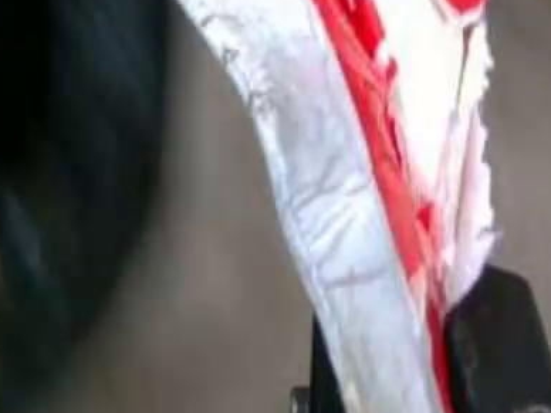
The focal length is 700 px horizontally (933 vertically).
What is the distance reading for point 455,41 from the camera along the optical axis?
113mm

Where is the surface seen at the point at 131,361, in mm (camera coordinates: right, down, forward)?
(-111, 92, 550)

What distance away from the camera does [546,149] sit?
704mm

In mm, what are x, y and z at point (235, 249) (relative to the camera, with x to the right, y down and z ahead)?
(-34, 29, 614)

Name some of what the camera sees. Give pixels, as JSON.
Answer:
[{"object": "crushed red-and-white packet", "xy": [372, 37]}]

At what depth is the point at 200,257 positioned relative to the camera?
0.61 meters

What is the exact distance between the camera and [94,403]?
529mm

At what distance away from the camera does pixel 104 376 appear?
54.2 centimetres

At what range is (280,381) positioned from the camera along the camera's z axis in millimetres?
540

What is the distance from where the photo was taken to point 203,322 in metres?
0.57

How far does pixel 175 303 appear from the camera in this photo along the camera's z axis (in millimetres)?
580
